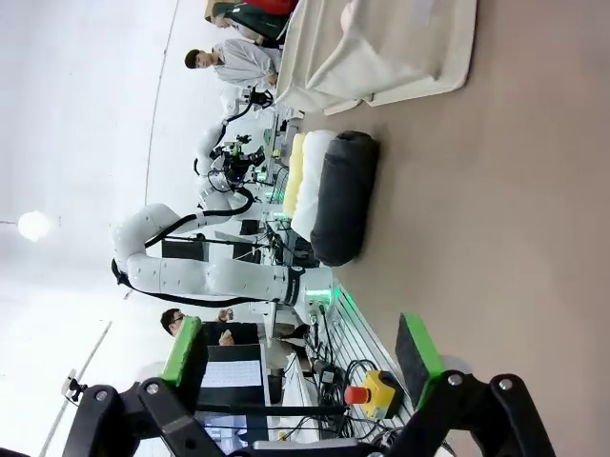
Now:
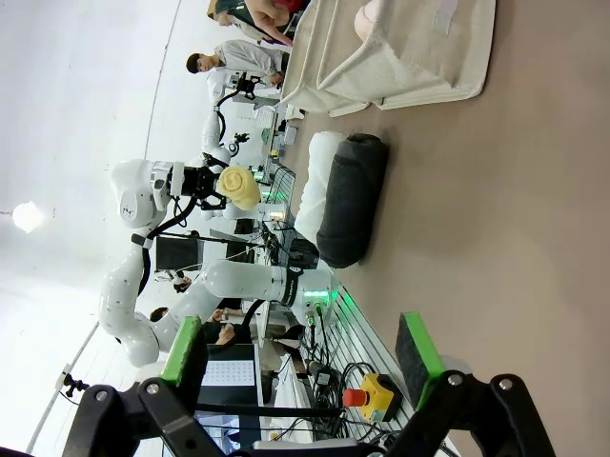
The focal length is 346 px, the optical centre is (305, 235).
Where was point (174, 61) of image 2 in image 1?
[174, 65]
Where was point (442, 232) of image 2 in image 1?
[431, 227]
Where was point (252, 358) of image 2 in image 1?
[258, 358]
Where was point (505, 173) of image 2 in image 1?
[490, 165]
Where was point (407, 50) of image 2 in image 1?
[386, 45]
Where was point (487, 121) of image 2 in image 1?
[472, 112]
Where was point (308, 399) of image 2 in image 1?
[314, 397]
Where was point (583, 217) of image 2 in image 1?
[569, 207]
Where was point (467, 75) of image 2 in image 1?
[450, 67]
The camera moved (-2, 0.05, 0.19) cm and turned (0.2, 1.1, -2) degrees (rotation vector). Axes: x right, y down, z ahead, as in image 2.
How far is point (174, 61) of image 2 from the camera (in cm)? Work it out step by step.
Same point in image 1: (174, 65)
Lens distortion: too large to triangulate
Estimated depth: about 373.2 cm
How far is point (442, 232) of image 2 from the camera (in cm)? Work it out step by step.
Same point in image 1: (431, 227)
Lens distortion: too large to triangulate
Estimated depth: about 35.8 cm
